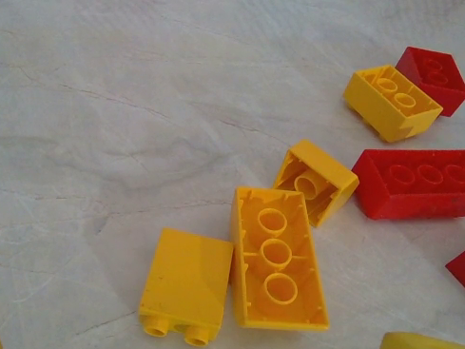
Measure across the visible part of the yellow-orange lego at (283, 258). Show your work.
Actual size ≈ 3.3 cm
Opposite edges: (234, 258), (315, 258)
Size in the image = 315 - 234 = 81 px
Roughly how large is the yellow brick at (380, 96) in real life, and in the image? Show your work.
Actual size ≈ 5.5 cm
Opposite edges: (354, 75), (422, 131)
Size in the image = sqrt((422 - 354)^2 + (131 - 75)^2) = 88 px
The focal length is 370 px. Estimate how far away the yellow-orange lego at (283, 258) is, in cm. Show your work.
Distance = focal length * actual size / size in the image = 370 * 3.3 / 81 = 15.1 cm
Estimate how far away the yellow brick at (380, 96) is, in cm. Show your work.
Distance = focal length * actual size / size in the image = 370 * 5.5 / 88 = 23.1 cm
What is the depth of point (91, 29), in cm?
28.0
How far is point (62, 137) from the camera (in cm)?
20.9
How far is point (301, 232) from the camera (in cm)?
16.0
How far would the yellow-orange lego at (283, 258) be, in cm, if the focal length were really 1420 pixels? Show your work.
Distance = focal length * actual size / size in the image = 1420 * 3.3 / 81 = 57.9 cm
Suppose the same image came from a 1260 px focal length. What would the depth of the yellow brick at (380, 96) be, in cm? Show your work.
Distance = focal length * actual size / size in the image = 1260 * 5.5 / 88 = 78.8 cm
